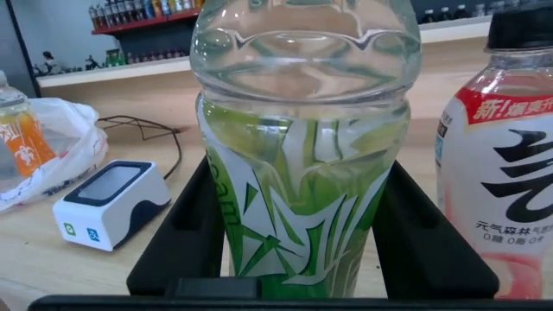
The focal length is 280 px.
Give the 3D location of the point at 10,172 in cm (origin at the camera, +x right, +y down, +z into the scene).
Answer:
(-58.1, 4.0, 60.8)

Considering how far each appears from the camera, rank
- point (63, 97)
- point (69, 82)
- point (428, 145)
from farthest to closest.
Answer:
point (63, 97), point (69, 82), point (428, 145)

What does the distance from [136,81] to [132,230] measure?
1.736 ft

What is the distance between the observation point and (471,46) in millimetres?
466

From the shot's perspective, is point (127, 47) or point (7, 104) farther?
point (127, 47)

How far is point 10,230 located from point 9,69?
20.68 inches

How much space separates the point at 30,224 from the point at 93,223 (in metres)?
0.207

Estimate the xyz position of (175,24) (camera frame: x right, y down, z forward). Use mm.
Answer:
(-747, -961, 2071)

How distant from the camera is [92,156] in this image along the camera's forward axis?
55.9 cm

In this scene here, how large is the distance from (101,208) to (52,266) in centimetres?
10.6

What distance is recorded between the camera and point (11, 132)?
1.731 feet

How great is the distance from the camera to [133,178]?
372mm

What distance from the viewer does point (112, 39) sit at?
2344 millimetres

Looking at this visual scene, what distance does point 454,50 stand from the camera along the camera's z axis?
1.564 ft

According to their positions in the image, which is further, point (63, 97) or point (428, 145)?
point (63, 97)

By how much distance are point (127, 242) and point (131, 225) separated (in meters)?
0.022

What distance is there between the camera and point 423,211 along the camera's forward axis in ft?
0.282

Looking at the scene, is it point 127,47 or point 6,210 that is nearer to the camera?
point 6,210

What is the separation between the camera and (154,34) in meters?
2.135

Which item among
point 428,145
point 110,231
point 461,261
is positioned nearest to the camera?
point 461,261

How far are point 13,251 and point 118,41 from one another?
2.281 m

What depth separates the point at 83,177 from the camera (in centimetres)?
55.6

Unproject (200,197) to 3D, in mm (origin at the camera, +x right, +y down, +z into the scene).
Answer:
(-25, 14, 92)
